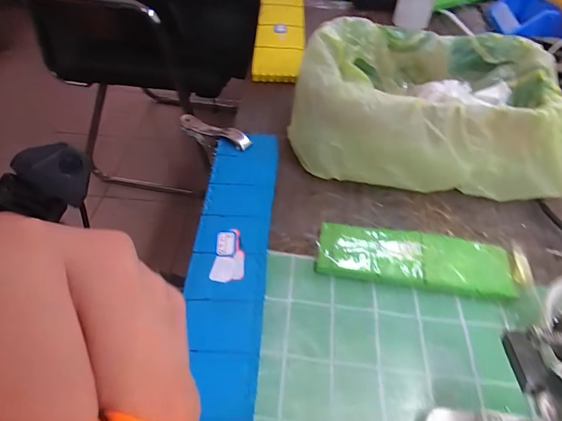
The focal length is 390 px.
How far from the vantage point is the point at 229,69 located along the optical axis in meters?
1.03

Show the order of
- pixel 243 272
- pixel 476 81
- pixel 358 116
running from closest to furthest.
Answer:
pixel 243 272 → pixel 358 116 → pixel 476 81

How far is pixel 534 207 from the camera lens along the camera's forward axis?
0.42m

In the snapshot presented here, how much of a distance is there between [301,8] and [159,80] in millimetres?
510

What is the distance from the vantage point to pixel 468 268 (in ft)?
1.21

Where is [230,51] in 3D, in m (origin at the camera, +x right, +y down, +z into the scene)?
(-0.133, -0.422, 0.998)

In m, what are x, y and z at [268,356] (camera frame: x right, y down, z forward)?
(-0.010, 0.118, 0.319)

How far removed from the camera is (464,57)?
449mm

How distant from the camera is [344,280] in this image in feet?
1.19

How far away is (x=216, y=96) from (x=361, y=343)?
92.1 centimetres

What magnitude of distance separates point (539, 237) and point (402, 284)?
17.1 centimetres

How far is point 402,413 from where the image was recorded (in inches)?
11.72

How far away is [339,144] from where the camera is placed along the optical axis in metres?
0.41

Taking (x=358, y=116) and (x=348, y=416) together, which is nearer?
(x=348, y=416)

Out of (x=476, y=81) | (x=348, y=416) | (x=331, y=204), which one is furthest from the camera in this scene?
(x=476, y=81)

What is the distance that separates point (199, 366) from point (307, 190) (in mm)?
217

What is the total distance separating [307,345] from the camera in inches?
12.85

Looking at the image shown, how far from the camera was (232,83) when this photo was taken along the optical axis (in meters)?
1.03

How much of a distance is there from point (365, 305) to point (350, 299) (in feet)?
0.04

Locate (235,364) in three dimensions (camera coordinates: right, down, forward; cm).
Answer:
(-3.4, 11.4, 29.1)

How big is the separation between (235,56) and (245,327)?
0.87 meters

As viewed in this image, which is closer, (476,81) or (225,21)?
(476,81)

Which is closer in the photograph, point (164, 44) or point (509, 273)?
point (509, 273)
